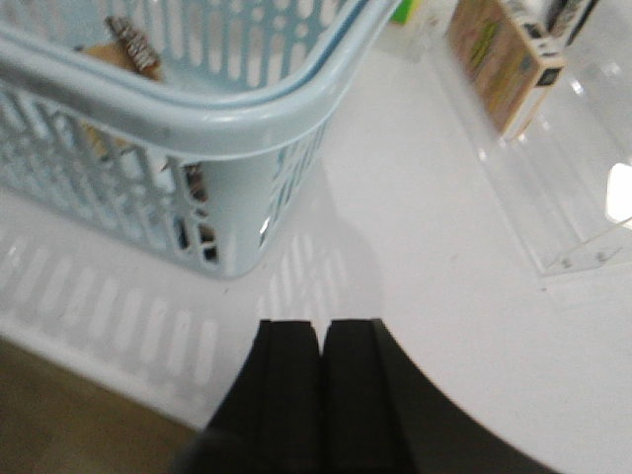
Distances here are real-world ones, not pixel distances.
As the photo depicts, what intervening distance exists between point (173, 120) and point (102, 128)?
3.8 centimetres

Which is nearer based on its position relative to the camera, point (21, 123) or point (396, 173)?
point (21, 123)

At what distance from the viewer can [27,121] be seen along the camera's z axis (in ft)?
0.866

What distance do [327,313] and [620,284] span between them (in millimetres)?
237

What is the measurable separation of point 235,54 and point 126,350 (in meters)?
0.253

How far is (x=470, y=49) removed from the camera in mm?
494

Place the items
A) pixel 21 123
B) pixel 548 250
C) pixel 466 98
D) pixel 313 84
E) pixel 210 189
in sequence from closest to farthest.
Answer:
pixel 313 84 → pixel 210 189 → pixel 21 123 → pixel 548 250 → pixel 466 98

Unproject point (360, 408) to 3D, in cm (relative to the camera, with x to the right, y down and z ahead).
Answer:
(0.8, 3.1, 8.3)

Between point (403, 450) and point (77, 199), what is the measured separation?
0.327 m

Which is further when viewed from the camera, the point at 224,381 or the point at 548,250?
the point at 548,250

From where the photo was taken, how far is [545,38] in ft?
1.352

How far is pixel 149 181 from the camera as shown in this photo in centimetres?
26.6

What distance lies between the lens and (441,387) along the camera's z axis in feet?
1.074

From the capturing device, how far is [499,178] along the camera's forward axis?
44.3cm

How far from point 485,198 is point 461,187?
0.022 metres

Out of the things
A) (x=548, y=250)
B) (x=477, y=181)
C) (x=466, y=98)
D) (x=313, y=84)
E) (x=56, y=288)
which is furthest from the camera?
(x=466, y=98)

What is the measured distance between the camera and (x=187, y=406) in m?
0.305

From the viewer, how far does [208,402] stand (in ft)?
1.008

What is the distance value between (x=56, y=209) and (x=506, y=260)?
13.76 inches

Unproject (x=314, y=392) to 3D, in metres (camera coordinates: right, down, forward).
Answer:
(0.000, 0.029, 0.086)

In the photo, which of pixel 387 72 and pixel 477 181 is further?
pixel 387 72

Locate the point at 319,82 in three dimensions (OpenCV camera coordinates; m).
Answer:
(0.003, -0.060, 0.205)

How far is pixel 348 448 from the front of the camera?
74 millimetres
